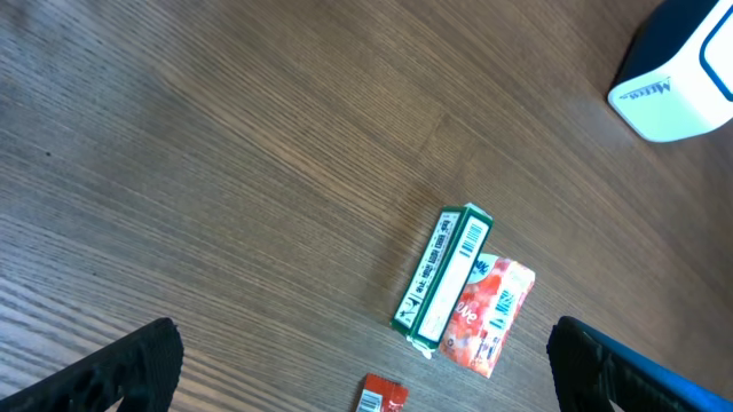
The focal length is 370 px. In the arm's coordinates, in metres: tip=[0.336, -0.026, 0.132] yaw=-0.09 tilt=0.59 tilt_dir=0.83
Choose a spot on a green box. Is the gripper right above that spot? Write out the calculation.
Green box: pixel (420, 318)
Where the gripper would land: (275, 260)
Gap right in the picture ≈ 0.087 m
Gap up in the picture ≈ -0.036 m
Picture right, in the arm's axes = (cos(yaw), sin(yaw)) = (cos(-0.09), sin(-0.09)) = (0.996, -0.090)
Picture up, in the arm's axes = (-sin(yaw), cos(yaw)) = (0.090, 0.996)
Move = gap right × picture right + gap up × picture up = 0.087 × (0.996, -0.090) + (-0.036) × (0.090, 0.996) = (0.083, -0.044) m
New position = tip + move = (0.336, -0.026) + (0.083, -0.044) = (0.419, -0.070) m
Length of the move = √(0.083² + (-0.044)²) = 0.094 m
Lined up (within 0.02 m)? 0.094 ≥ 0.02, so no
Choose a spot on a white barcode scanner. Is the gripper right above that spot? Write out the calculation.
White barcode scanner: pixel (670, 96)
Where the gripper would land: (275, 260)
Gap right in the picture ≈ 0.314 m
Gap up in the picture ≈ 0.130 m
Picture right, in the arm's axes = (cos(yaw), sin(yaw)) = (cos(-0.09), sin(-0.09)) = (0.996, -0.090)
Picture up, in the arm's axes = (-sin(yaw), cos(yaw)) = (0.090, 0.996)
Move = gap right × picture right + gap up × picture up = 0.314 × (0.996, -0.090) + 0.130 × (0.090, 0.996) = (0.324, 0.101) m
New position = tip + move = (0.336, -0.026) + (0.324, 0.101) = (0.660, 0.075) m
Length of the move = √(0.324² + 0.101²) = 0.339 m
Lined up (within 0.02 m)? 0.339 ≥ 0.02, so no
